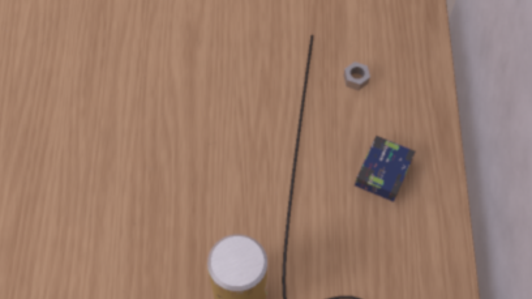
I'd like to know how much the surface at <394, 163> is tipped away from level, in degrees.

roughly 0°

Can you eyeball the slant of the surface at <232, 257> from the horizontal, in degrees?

roughly 0°

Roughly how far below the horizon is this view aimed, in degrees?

roughly 62°

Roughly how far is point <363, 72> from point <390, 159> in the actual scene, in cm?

roughly 15 centimeters

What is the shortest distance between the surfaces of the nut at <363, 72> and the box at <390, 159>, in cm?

roughly 9 centimeters

